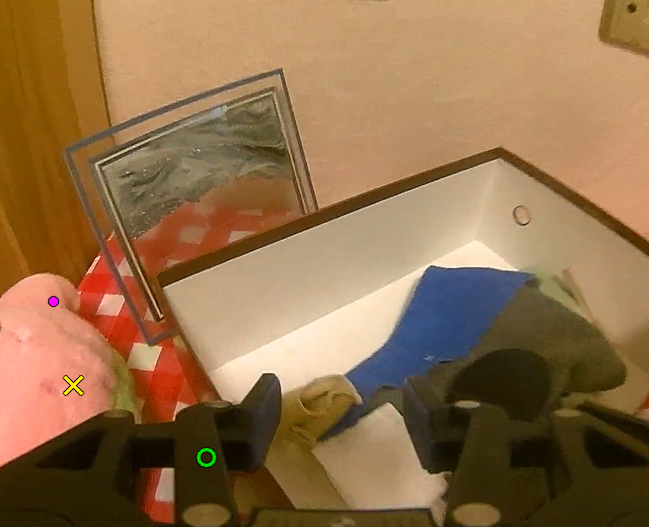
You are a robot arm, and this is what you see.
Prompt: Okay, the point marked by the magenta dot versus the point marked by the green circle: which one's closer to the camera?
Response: the point marked by the green circle

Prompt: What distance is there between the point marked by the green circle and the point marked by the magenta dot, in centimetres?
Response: 25.3 centimeters

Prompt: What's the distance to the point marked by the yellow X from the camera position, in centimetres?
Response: 21.1 centimeters

